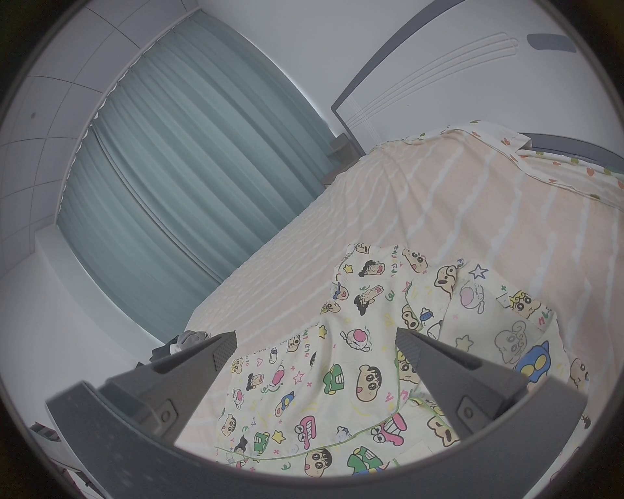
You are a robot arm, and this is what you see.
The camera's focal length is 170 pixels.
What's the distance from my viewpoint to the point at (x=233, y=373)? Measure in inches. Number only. 14.4
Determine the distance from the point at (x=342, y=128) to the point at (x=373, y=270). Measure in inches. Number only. 49.4
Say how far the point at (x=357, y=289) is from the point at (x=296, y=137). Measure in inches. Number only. 58.0
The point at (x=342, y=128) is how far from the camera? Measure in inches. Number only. 43.5
